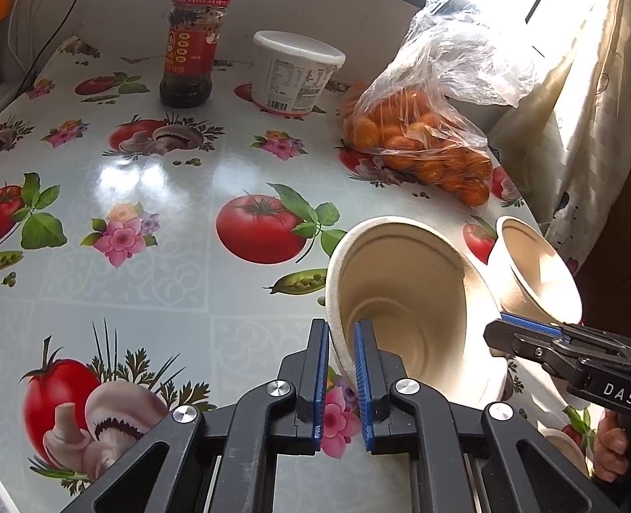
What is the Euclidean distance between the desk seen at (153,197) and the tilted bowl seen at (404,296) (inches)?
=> 7.9 in
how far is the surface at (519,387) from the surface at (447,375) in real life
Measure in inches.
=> 4.1 in
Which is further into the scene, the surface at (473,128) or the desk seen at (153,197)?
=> The surface at (473,128)
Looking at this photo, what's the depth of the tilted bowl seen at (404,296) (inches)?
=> 7.4 in
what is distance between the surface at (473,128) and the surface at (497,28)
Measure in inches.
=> 6.2 in
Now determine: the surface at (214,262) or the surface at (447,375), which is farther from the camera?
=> The surface at (214,262)
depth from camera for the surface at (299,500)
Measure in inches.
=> 4.7 in
